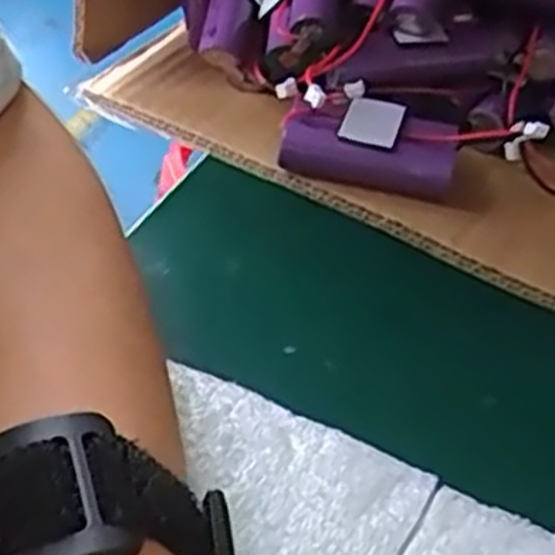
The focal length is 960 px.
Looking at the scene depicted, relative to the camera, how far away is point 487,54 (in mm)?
402

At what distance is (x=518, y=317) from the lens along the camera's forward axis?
344mm

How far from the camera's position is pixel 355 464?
271 millimetres

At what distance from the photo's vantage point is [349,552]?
0.247 m

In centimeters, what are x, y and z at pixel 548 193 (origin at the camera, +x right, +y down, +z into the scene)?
(10.6, -3.2, 38.7)

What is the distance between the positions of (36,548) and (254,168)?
0.231m

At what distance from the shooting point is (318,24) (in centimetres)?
36.3

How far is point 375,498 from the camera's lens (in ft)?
0.856

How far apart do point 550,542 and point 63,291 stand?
0.147 m

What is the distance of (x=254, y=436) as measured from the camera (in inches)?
10.77

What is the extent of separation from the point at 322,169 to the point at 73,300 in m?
0.155

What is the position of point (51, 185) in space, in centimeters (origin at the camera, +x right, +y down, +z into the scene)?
(-6.2, -2.5, 26.2)

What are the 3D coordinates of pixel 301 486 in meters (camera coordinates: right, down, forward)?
(0.006, 0.058, 0.261)

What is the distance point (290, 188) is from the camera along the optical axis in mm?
377

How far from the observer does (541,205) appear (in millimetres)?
383
